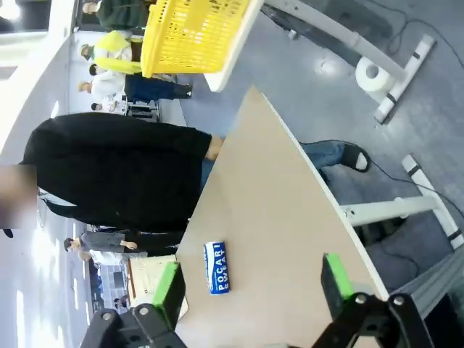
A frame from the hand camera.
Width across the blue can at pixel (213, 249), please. 51 mm
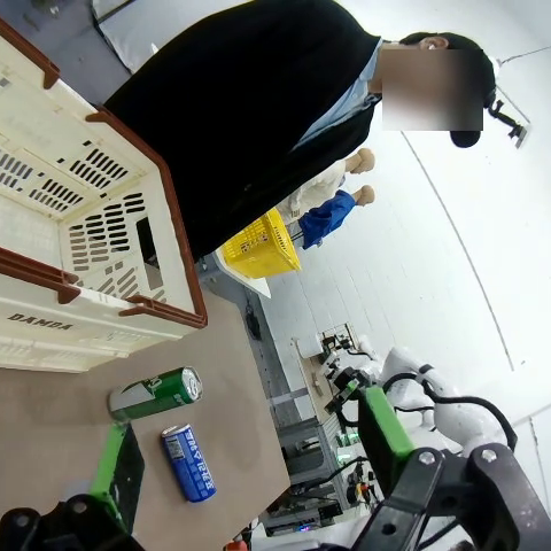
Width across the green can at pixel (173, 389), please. 47 mm
